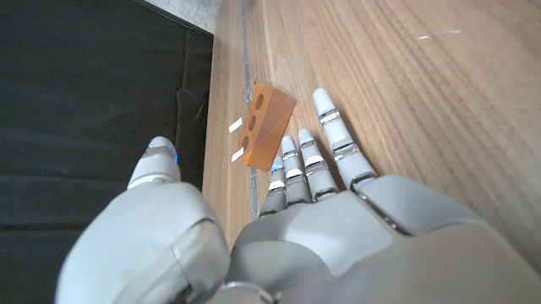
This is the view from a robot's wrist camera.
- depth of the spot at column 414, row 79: 13.7 centimetres.
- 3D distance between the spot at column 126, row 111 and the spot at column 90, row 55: 16.5 centimetres.
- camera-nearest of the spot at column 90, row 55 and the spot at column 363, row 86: The spot at column 363, row 86.
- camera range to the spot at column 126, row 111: 47.9 centimetres.
